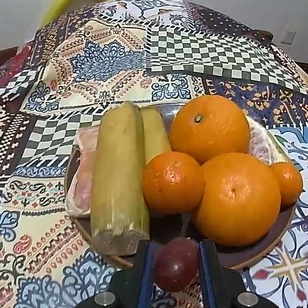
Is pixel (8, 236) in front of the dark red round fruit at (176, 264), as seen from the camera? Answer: No.
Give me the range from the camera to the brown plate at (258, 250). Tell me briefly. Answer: It's 0.160 metres away.
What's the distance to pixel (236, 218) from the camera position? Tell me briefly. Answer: About 0.151 metres from the camera.
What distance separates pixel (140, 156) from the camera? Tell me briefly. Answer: Maybe 0.177 metres.
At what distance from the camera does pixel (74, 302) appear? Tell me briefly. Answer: Roughly 0.147 metres.
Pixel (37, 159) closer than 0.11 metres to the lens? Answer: No.
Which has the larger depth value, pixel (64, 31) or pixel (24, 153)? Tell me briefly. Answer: Farther: pixel (64, 31)
